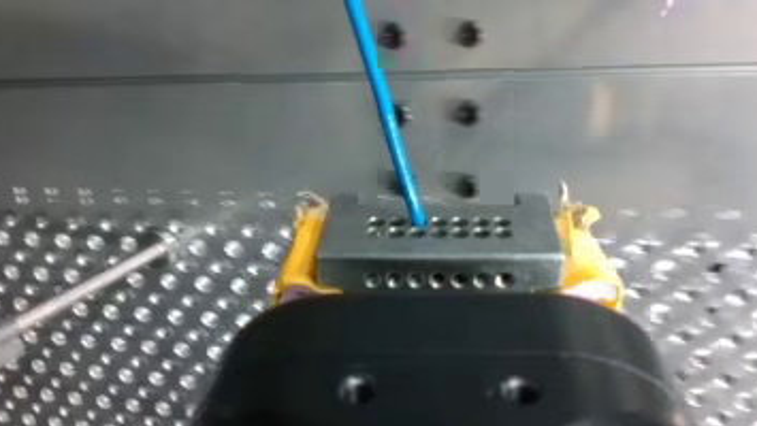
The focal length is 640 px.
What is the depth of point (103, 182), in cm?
31.9
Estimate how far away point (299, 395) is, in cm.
7.2
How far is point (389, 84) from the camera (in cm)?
26.7
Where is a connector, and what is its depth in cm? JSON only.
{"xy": [438, 256], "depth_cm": 11.1}
